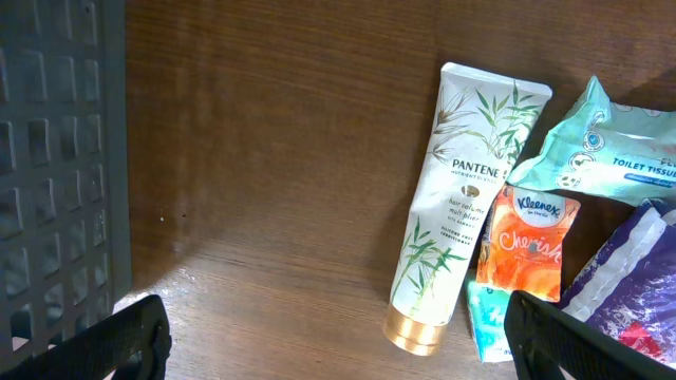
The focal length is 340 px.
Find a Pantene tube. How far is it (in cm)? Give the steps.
Location: (454, 201)
Endpoints: (430, 354), (497, 75)
Apparent size = sqrt((497 - 430)**2 + (354 - 75)**2) = 287 px
Physical size ~ 21.1 cm
Depth = focal length * physical size / apparent size = 340 * 21.1 / 287 = 25.0 cm
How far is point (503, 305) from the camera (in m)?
0.26
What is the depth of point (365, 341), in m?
0.32
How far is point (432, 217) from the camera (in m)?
0.25
